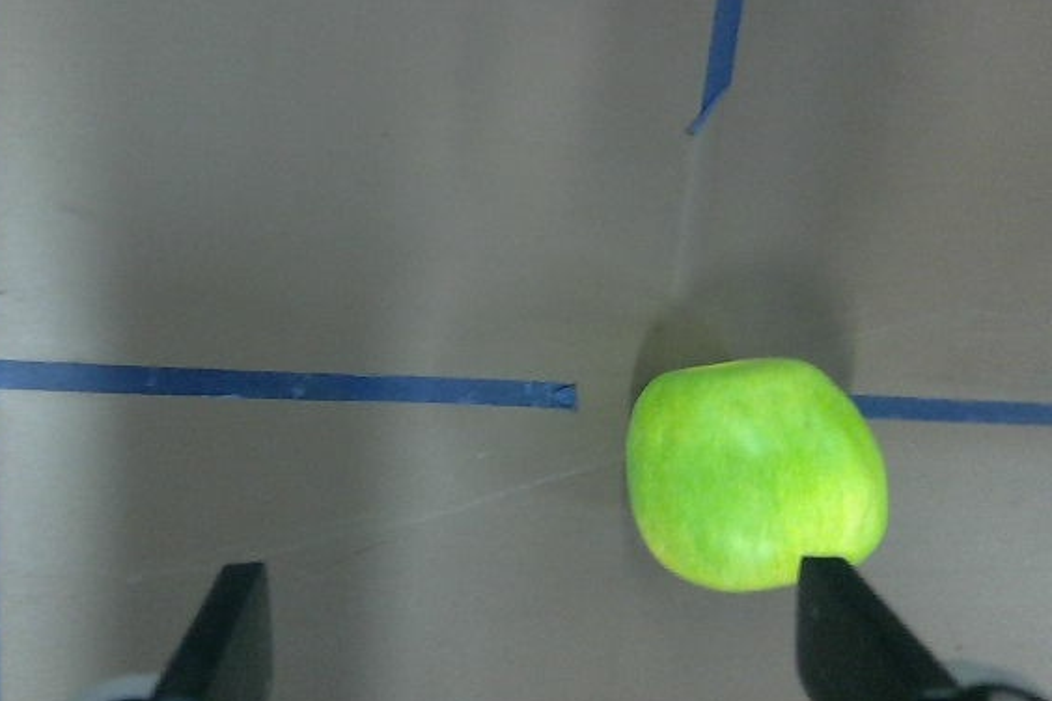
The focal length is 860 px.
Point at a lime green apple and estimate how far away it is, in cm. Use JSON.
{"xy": [756, 470], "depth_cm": 28.0}
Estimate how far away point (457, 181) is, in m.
0.296
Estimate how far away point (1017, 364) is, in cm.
35.2
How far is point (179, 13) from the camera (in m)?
0.270
